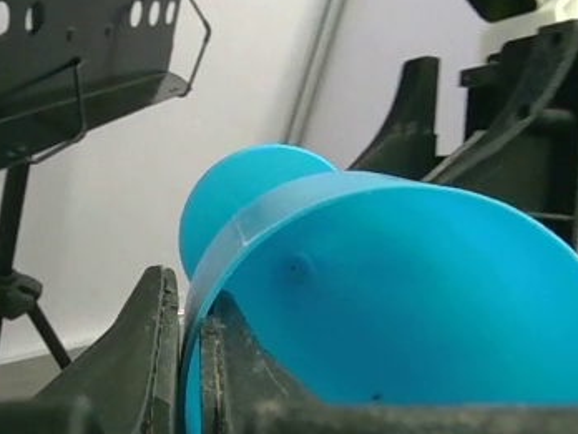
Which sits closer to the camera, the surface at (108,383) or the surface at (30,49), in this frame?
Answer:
The surface at (108,383)
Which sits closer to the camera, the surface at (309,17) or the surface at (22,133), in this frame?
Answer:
The surface at (22,133)
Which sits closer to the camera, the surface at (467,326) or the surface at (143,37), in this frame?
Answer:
The surface at (467,326)
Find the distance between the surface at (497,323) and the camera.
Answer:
17.3 centimeters
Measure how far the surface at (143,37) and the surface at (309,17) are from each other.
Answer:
51.2 centimeters
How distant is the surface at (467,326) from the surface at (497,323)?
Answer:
0.8 centimeters
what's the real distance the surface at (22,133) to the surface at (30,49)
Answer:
5.8 centimeters
